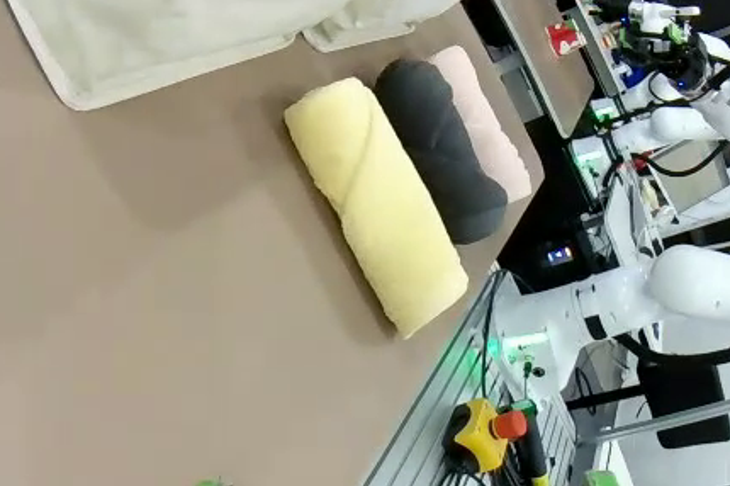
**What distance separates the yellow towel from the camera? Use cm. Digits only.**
48.6

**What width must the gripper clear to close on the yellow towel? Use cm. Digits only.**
7.8

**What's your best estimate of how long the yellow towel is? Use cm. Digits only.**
20.9

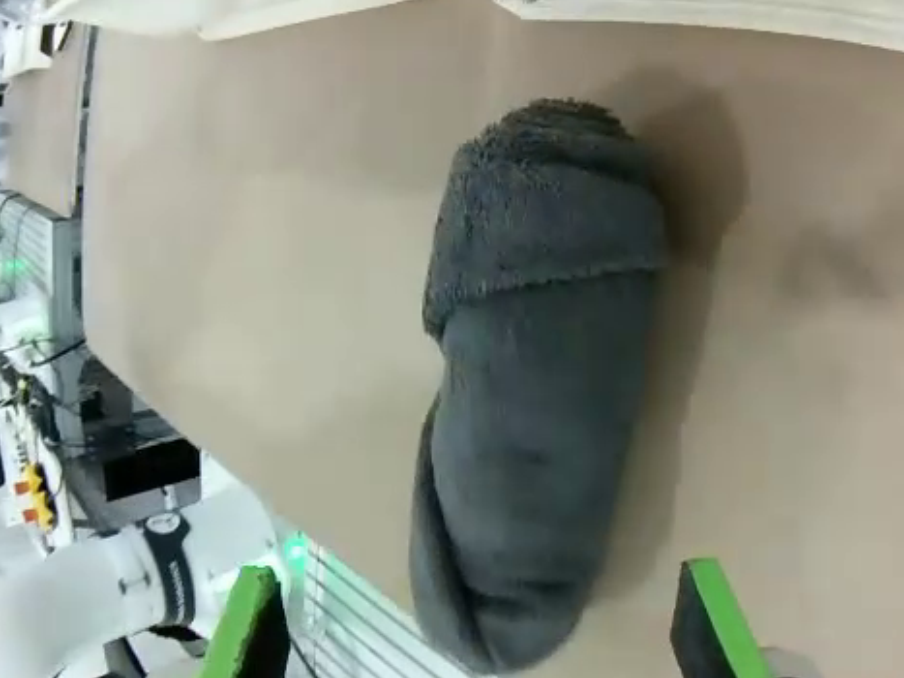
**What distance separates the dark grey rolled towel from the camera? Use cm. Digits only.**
21.4

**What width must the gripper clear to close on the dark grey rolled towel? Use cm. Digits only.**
6.7

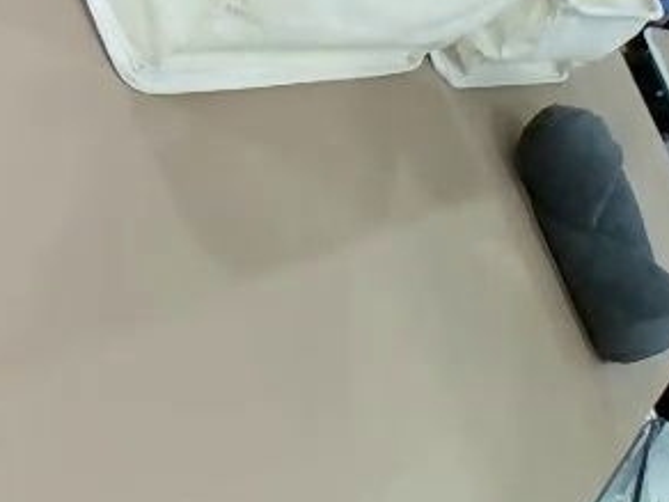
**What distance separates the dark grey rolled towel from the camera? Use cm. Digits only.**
62.3

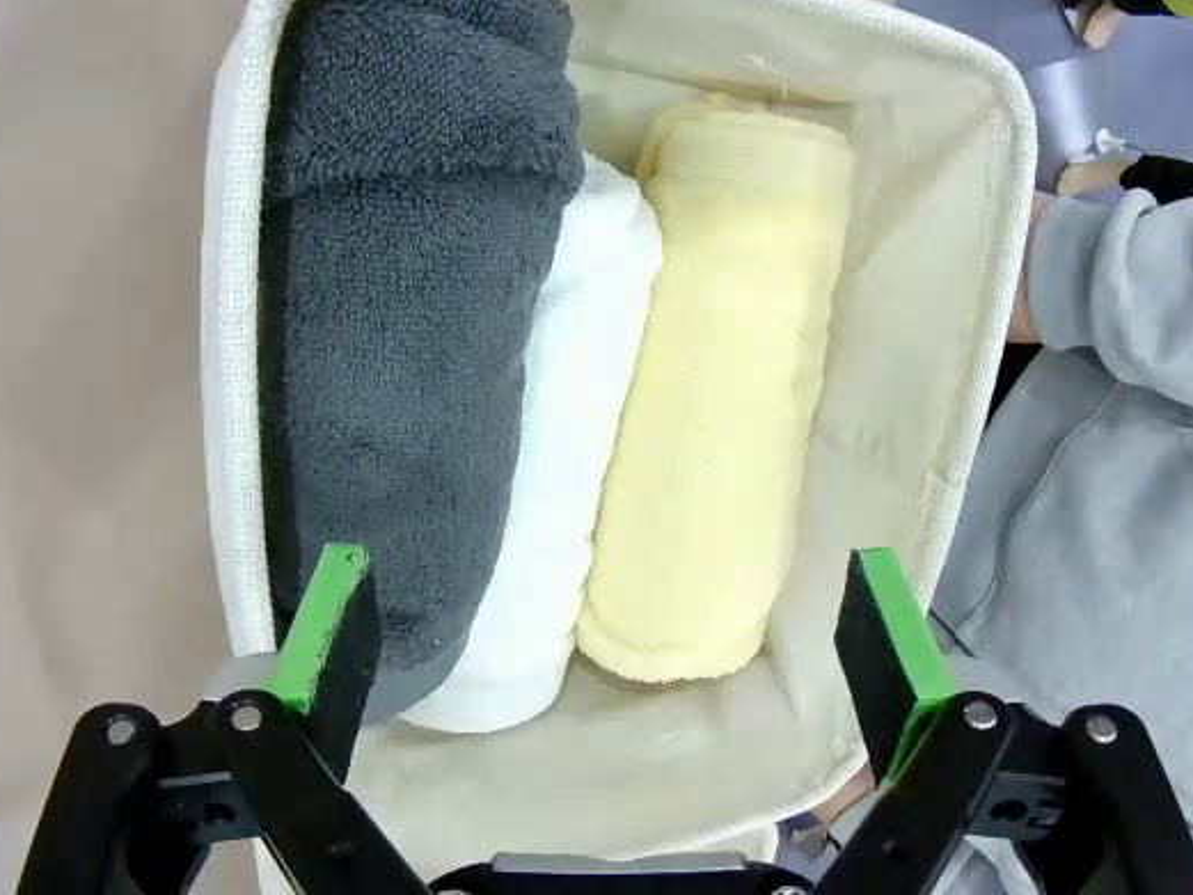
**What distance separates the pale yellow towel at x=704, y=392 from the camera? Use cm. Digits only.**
27.2

